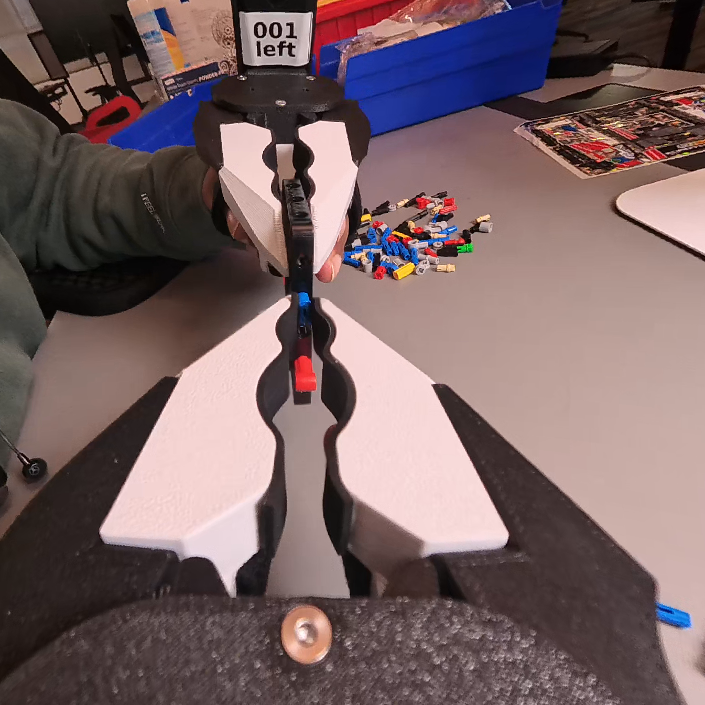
Prompt: What's the camera depth reading for the surface at (534,242)? Use centimetres. A rough figure will do. Use a full sentence.
Response: In camera coordinates, the surface at (534,242) has a depth of 33 centimetres.

Prompt: depth of the surface at (69,418)
Use centimetres. A rough figure will do. Use a full sentence.
Response: The surface at (69,418) lies at roughly 27 centimetres from the camera.

Prompt: Along the viewing direction, how far away is the surface at (505,55)? Use centimetres. A rough figure will do. Use a full sentence.
Response: Relative to the camera, the surface at (505,55) sits at a depth of 56 centimetres.

Prompt: So which is further, the surface at (160,355) or the surface at (239,122)? Use a full sentence.
Response: In this photo, of the surface at (160,355) and the surface at (239,122), the more distant one is the surface at (160,355).

Prompt: Depth estimate for the surface at (190,472), please. Use centimetres. A rough figure will do. Use a full sentence.
Response: Measured from the camera, the surface at (190,472) is 7 centimetres away.

Prompt: Depth to the surface at (334,169), please. Use centimetres. A rough figure will do. Use a full sentence.
Response: The surface at (334,169) has a depth from the camera of 19 centimetres.

